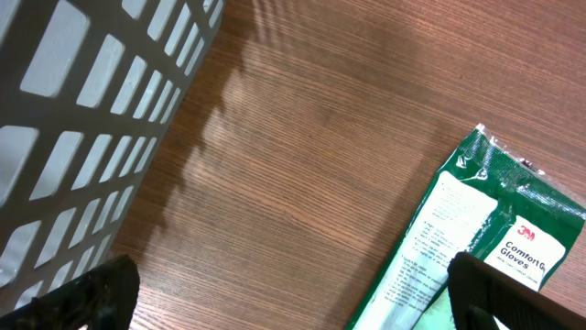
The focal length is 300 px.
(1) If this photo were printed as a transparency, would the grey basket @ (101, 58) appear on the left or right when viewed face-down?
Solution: right
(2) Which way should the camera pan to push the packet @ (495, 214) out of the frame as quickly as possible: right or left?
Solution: left
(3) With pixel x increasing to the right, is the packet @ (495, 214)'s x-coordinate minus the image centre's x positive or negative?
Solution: positive
